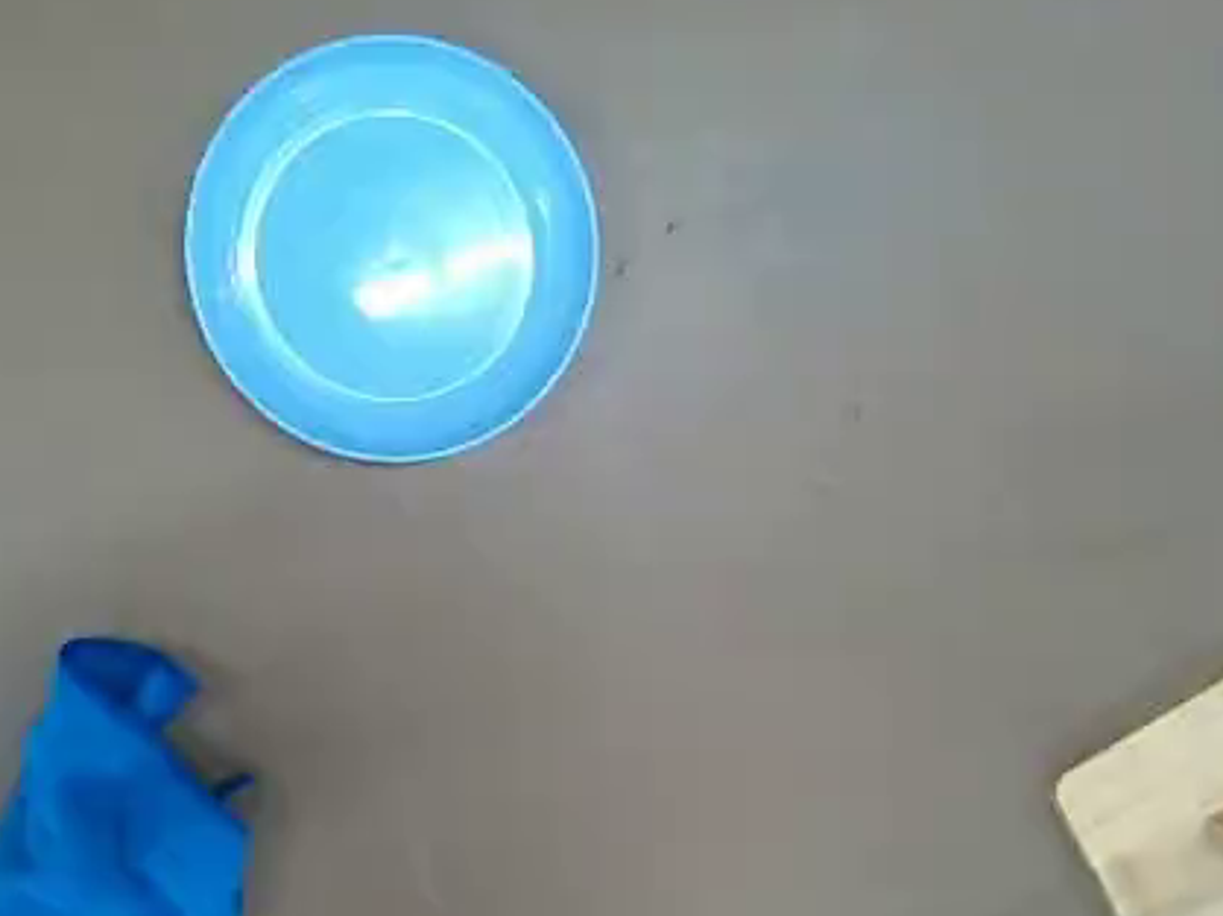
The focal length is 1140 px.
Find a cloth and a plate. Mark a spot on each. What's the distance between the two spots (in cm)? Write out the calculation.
Cloth: pixel (112, 838), depth ≈ 57.5 cm
Plate: pixel (393, 247), depth ≈ 55.8 cm
Difference across the image ≈ 32.9 cm
Depth difference = 57.5 - 55.8 = 1.7 cm
Distance = sqrt(difference across the image^2 + depth difference^2) = sqrt(32.9^2 + 1.7^2) = 32.9 cm
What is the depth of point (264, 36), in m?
0.541
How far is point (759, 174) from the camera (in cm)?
56.8
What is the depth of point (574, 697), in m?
0.617
